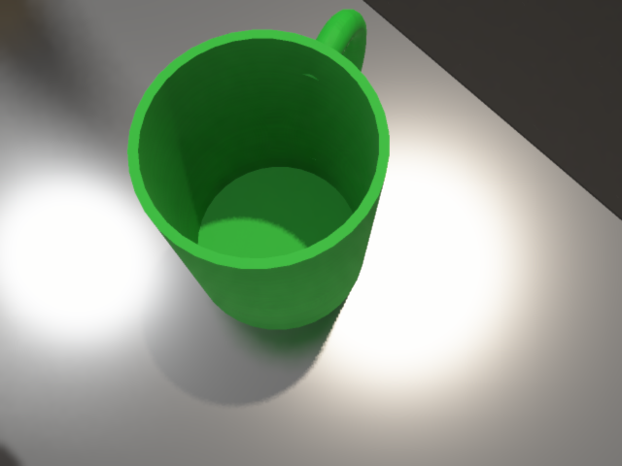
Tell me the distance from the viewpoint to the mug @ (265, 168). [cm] Roughly 28.7 cm from the viewpoint.
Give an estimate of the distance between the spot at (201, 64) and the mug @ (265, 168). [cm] It comes to 9.2 cm.
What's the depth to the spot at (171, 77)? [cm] The spot at (171, 77) sits about 19.2 cm away.
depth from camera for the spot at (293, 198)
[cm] 28.2 cm from the camera.
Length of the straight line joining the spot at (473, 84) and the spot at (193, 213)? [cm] Around 82.6 cm.
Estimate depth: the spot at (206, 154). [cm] The depth is 24.8 cm.
